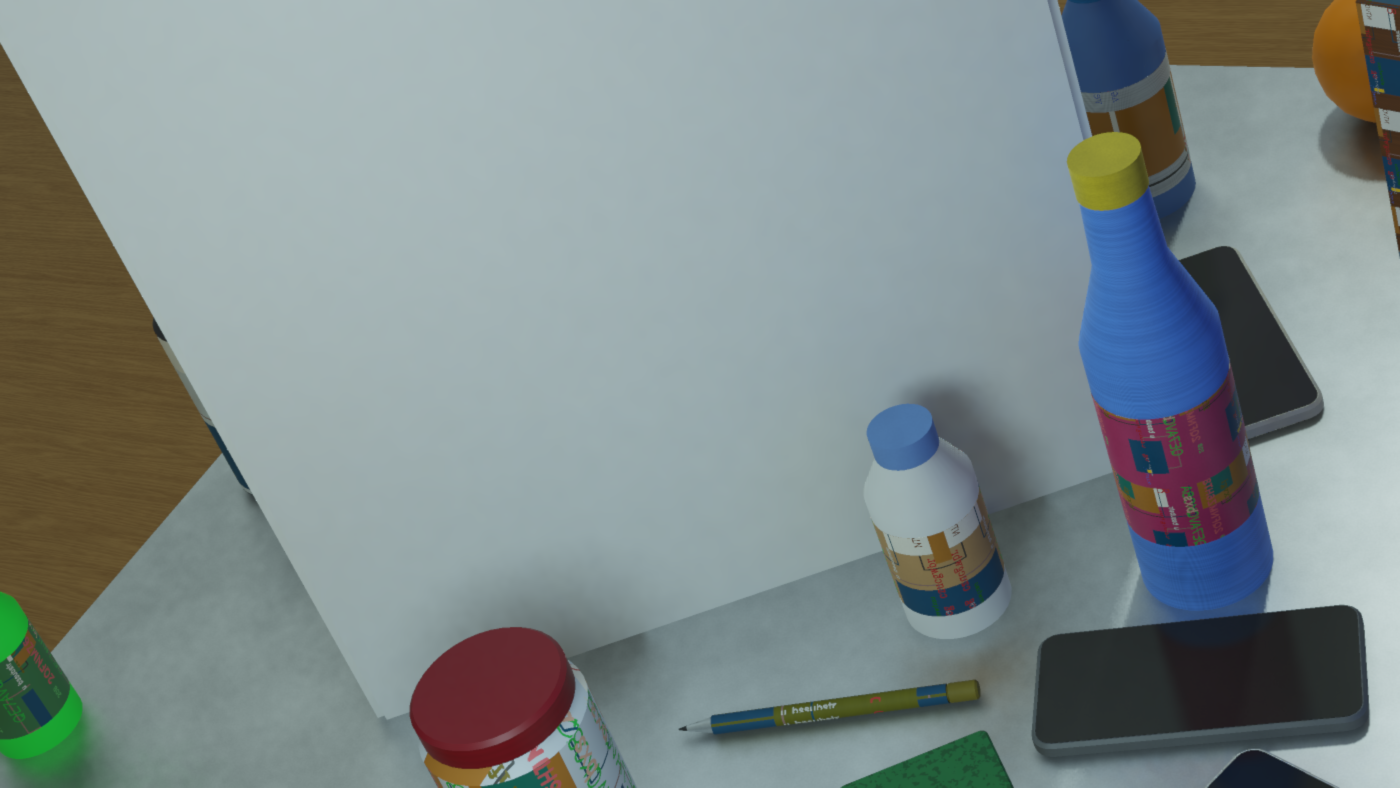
[request] What distance separates the phone near [1201, 681] from the camera? A rough figure will do. Don't use digits.
[reply] one thousand seventy-one millimetres
[request] What distance separates the jar near [513, 717] from the camera? A rough figure will do. Don't use digits.
[reply] one thousand nine millimetres
[request] What distance separates the bottle near [933, 526] from the camera? A rough figure will do. Don't use digits.
[reply] one thousand one hundred six millimetres
[request] What distance separates the spot at [582, 488] from the camera? A rough figure will do. Don't use digits.
[reply] one thousand one hundred sixty-one millimetres
[request] What distance separates the spot at [1082, 275] from the camera? A rough figure will do. Don't use digits.
[reply] one thousand one hundred thirty-two millimetres
[request] What distance separates the spot at [361, 428] from the camera? A rough figure will do. Don't use digits.
[reply] one thousand one hundred twenty-three millimetres
[request] Am I right that the spot at [1218, 170] is closer to the camera than the spot at [1234, 28], or not? Answer yes or no.
[reply] yes
